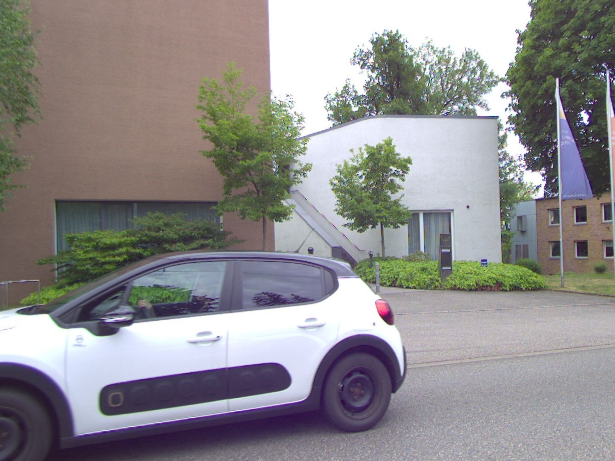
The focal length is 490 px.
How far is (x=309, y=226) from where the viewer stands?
23.3m

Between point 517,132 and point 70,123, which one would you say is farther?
point 517,132

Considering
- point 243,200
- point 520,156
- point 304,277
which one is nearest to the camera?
point 304,277

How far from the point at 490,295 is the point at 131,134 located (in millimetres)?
11630

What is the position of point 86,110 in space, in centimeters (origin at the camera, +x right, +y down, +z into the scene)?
(-641, -335, 1469)

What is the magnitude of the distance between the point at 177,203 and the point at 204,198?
0.89 m

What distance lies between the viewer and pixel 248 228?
638 inches

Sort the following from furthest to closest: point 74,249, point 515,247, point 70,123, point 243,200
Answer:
point 515,247, point 70,123, point 243,200, point 74,249

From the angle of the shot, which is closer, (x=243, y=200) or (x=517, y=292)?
(x=243, y=200)

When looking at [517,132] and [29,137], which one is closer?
[29,137]

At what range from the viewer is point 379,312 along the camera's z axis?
4.15 meters

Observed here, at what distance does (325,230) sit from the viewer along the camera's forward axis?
2308cm

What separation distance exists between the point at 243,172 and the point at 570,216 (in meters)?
37.7

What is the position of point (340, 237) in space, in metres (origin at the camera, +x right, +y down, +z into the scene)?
(1.63, 0.34, 24.30)

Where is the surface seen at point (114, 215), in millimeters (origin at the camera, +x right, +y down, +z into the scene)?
(-5880, -427, 15362)

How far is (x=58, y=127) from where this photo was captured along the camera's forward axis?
14417mm

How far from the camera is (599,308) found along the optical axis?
1223 cm

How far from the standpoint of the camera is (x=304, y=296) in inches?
159

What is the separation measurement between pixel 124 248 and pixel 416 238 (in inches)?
555

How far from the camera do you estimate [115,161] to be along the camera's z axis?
1488 cm

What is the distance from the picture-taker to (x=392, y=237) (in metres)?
22.5

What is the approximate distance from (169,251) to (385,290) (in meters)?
9.89

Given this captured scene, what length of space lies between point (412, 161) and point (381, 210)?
5.11m
